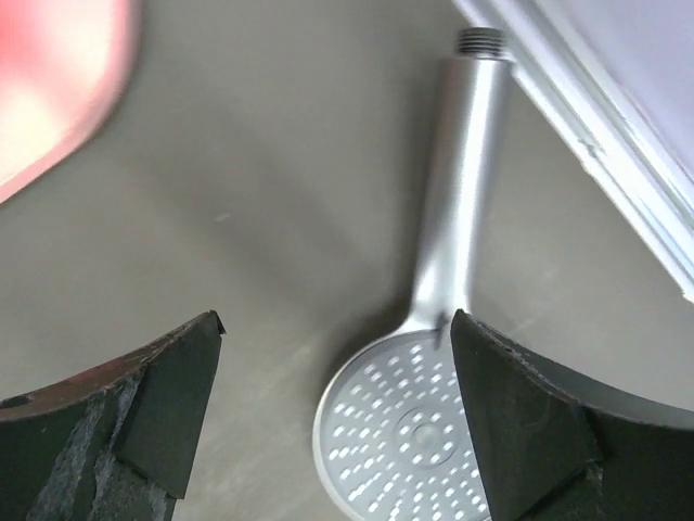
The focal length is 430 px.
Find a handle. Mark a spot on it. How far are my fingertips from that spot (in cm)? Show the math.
Where the fingertips would meet: at (336, 321), depth ≈ 14.9 cm
Handle: at (475, 89), depth ≈ 19.6 cm
Forward = object depth - fingertip depth = 19.6 - 14.9 = 4.7 cm
Right of the fingertips ≈ 6.3 cm
Down from the fingertips ≈ -10.1 cm
Straight-line distance = sqrt(forward^2 + right^2 + down^2) = sqrt(4.7^2 + 6.3^2 + (-10.1)^2) = 12.8 cm
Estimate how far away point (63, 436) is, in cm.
6.5
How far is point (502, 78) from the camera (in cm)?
19.7
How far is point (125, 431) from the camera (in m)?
0.083
